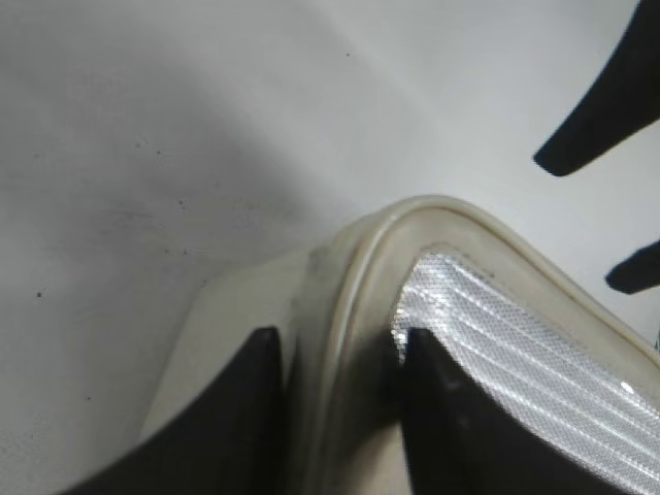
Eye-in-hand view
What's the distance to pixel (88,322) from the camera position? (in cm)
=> 21.5 cm.
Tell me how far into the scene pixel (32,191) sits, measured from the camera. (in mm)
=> Around 211 mm.
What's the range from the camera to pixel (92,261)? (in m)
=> Its depth is about 0.219 m.
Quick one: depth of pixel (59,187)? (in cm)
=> I'd estimate 21.6 cm.
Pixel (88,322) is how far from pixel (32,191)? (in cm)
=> approx 5.9 cm
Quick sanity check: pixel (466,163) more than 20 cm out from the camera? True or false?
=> true
